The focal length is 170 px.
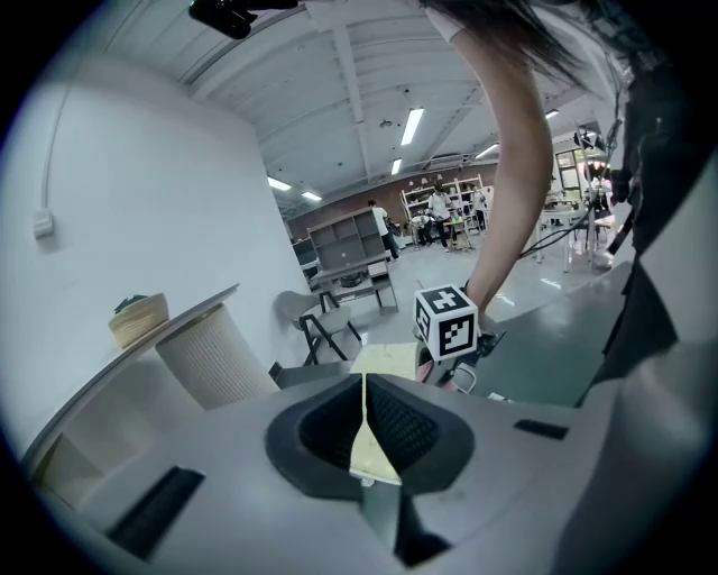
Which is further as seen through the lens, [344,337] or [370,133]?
[370,133]

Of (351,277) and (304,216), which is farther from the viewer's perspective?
(304,216)

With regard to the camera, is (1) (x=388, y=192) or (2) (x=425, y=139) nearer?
(2) (x=425, y=139)

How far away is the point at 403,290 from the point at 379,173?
3.624 m

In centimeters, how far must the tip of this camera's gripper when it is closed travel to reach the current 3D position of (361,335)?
183.8

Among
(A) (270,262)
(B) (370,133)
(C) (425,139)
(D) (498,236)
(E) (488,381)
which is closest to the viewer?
(D) (498,236)

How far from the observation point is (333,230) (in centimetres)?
211.3

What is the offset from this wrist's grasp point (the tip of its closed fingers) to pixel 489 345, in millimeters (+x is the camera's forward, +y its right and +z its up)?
(125, 209, -41)

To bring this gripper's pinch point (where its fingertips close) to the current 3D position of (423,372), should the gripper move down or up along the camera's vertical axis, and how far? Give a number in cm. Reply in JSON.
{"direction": "down", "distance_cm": 9.7}

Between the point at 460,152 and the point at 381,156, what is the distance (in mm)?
2648

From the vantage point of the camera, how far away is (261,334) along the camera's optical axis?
3.777ft

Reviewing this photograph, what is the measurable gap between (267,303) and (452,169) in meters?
6.006

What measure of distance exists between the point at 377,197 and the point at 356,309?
3.547 m

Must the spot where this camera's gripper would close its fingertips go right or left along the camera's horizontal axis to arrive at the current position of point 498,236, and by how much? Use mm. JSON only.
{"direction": "right", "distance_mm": 181}

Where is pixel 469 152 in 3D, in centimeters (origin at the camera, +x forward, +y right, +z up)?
(381.8, 337.9, 424.5)

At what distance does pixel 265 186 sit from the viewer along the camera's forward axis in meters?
1.596

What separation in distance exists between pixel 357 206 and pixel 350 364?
4.440 m

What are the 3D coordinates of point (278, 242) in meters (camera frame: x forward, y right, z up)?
(1.687, -0.885, 0.509)

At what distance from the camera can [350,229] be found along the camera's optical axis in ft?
6.841

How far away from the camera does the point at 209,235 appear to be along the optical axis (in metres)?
0.866

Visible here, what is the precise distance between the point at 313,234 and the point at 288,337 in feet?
4.525

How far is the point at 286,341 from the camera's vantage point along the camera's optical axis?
4.611 feet

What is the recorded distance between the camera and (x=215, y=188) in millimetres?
933

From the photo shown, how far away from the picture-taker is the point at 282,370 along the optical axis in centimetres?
121.2

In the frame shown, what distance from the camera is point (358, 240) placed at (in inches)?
83.69

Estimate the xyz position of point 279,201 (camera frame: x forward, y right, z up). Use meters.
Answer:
(3.938, -2.140, 2.323)

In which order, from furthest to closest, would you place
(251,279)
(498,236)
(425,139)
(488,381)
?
(425,139), (251,279), (488,381), (498,236)
